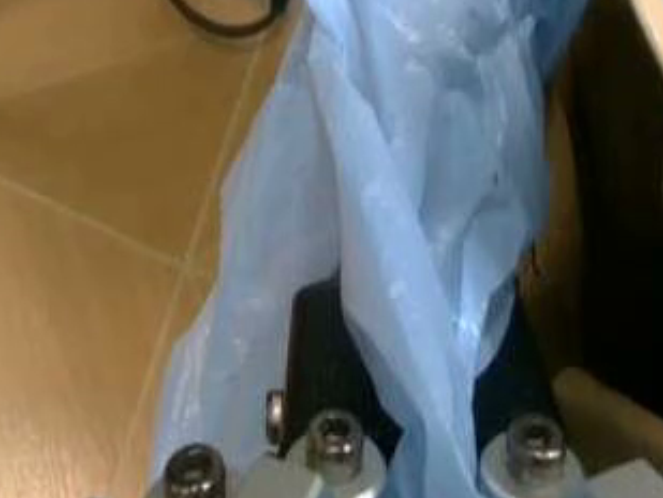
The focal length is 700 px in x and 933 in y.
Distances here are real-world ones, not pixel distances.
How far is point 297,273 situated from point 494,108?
0.04 meters

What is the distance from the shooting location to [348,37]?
93mm

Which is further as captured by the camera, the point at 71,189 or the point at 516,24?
the point at 71,189

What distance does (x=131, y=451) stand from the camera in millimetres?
436

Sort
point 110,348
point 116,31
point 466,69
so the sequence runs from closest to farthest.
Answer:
point 466,69 → point 110,348 → point 116,31

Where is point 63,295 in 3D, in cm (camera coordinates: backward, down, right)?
(-46.2, 2.3, -17.8)

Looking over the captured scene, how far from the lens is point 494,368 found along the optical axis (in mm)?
103

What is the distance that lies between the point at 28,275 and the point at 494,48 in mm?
425

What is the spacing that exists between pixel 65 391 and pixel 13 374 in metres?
0.03

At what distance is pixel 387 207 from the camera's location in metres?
0.09

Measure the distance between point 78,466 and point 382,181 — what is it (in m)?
0.39

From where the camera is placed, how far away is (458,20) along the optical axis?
0.10 m

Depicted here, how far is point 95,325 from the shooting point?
1.508 feet

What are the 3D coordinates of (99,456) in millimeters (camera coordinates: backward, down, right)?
(-429, 96, -143)

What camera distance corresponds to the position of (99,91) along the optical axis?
0.53 metres

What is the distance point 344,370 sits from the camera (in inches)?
4.02

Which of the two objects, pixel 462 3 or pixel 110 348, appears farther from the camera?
pixel 110 348
